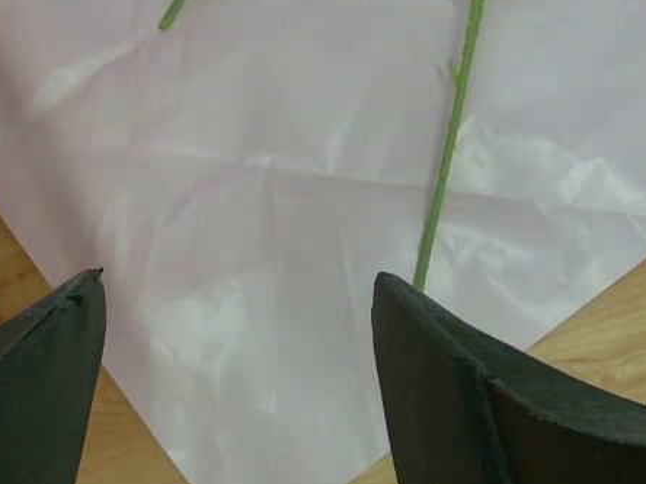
Query: If I'm looking through this camera, how far away is pixel <157, 194>? A rough figure will do. Reply in plain English.
Result: Approximately 35 centimetres.
Query: Compute the norm of the vector from pixel <266, 172> to pixel <632, 257>. A rough figure will do. Reply in plain English.
Result: About 19 centimetres.
Query: What's the distance from my viewpoint to pixel <632, 257>? A rough figure will do. Reply in plain English.
Result: I'd estimate 34 centimetres.
Query: Please give distance of pixel <633, 169> from pixel <157, 194>. A rough figure will do. Reply in plain English.
Result: roughly 25 centimetres
Query: What's the z-distance of pixel <635, 430> from the camera? A rough figure will do. Reply in plain English.
Result: Somewhere near 7 centimetres.
